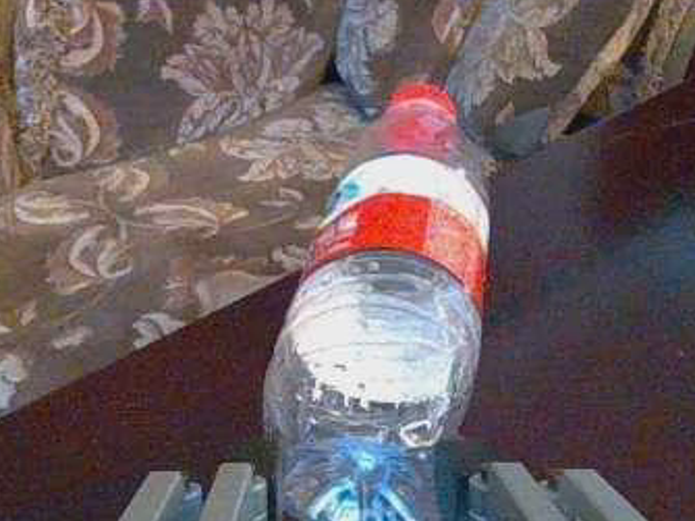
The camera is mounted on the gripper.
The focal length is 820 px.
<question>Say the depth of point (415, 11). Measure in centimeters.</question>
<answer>125.5 centimeters</answer>
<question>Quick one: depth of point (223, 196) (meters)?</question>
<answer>1.099 meters</answer>
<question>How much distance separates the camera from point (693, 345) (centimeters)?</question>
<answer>30.2 centimeters</answer>
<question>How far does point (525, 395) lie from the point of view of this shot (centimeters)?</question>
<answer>27.9 centimeters</answer>
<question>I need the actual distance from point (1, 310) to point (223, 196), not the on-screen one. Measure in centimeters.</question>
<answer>32.9 centimeters</answer>
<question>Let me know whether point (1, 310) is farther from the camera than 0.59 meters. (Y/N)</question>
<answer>Y</answer>
